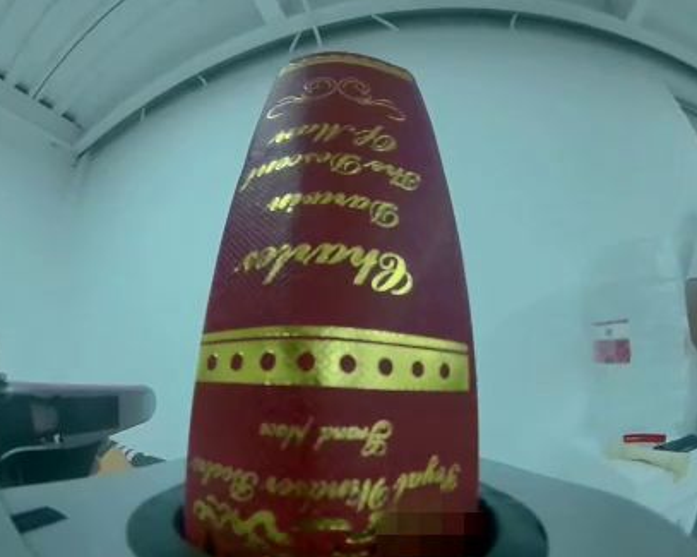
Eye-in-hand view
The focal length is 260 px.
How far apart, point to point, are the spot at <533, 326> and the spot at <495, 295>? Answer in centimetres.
about 14.0 cm

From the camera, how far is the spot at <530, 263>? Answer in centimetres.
about 68.5 cm

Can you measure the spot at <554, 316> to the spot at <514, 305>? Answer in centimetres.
about 12.5 cm

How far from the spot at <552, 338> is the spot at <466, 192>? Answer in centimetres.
about 51.0 cm

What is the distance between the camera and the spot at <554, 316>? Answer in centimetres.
about 62.6 cm

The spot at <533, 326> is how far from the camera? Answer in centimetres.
about 63.3 cm

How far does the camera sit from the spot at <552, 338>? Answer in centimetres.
about 61.0 cm

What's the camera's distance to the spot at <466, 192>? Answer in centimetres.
about 78.9 cm

